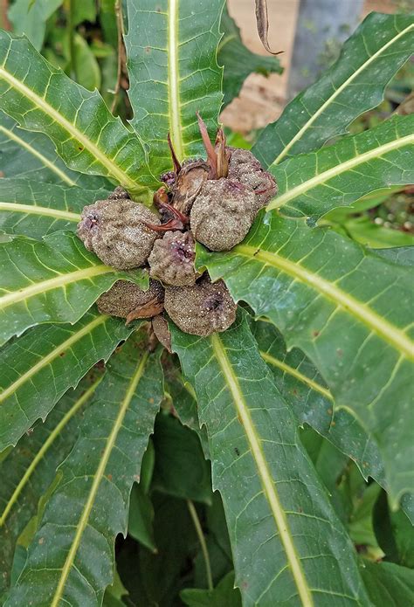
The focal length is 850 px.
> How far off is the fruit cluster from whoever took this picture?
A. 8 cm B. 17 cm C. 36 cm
C
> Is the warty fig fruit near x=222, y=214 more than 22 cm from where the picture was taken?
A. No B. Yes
B
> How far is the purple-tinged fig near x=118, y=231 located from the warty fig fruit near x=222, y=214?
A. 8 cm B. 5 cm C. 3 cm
B
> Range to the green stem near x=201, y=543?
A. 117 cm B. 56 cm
B
